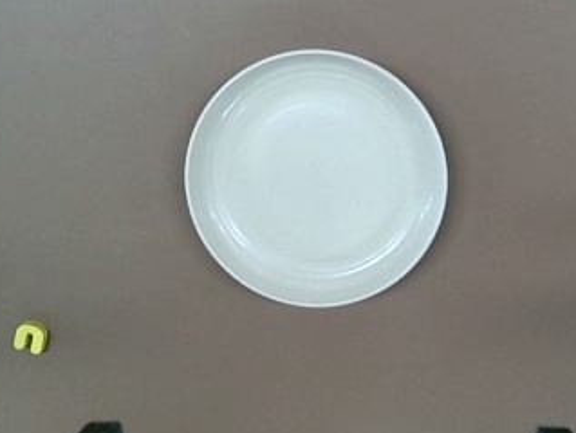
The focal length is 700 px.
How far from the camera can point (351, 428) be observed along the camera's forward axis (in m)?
0.602

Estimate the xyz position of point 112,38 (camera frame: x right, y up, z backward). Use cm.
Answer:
(-13.2, 13.7, -55.2)

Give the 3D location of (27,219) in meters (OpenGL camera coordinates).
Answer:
(-0.208, -0.001, -0.598)

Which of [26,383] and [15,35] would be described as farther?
[26,383]

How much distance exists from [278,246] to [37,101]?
22.0 cm

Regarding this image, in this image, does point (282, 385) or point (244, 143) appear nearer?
point (244, 143)

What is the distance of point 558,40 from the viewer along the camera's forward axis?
50.1 cm

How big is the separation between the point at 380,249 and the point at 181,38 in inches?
8.80

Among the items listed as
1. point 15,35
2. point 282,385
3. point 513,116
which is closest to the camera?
point 513,116

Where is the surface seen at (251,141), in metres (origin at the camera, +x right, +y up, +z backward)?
(-0.026, 0.058, -0.547)

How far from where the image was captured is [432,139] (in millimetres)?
512

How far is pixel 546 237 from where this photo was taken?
538 millimetres

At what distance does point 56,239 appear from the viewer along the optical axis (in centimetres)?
59.8

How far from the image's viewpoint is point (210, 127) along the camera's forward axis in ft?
1.759

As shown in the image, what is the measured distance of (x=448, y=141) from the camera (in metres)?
0.531

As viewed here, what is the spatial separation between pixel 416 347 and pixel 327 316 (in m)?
0.078

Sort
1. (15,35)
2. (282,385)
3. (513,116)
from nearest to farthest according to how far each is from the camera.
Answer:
(513,116)
(15,35)
(282,385)

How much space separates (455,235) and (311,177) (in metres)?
0.124

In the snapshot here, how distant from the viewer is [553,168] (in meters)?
0.524

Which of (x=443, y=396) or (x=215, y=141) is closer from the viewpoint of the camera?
(x=215, y=141)

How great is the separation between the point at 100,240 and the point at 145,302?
0.204 feet

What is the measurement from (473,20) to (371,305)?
0.241 metres

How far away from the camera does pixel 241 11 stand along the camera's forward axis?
0.532m
